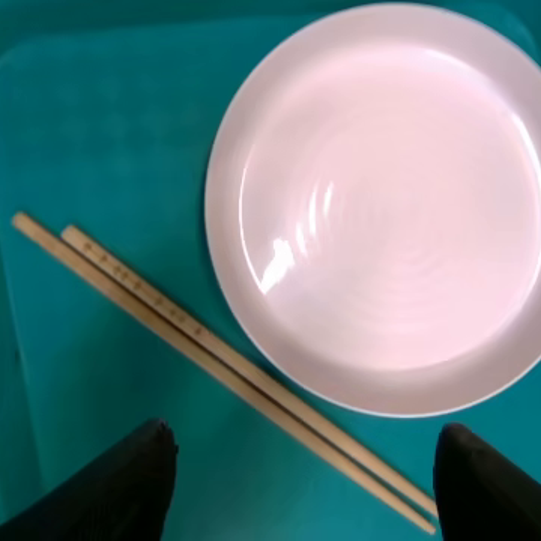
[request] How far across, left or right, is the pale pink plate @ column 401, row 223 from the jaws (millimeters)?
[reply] Around 47 millimeters right.
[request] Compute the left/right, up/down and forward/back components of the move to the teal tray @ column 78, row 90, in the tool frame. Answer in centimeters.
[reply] It's 10.0 centimeters left, 5.0 centimeters up and 15.7 centimeters forward.
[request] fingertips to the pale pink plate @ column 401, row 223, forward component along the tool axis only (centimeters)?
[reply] Looks like 15.1 centimeters.
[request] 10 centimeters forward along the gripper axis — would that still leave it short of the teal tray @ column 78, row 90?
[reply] Yes
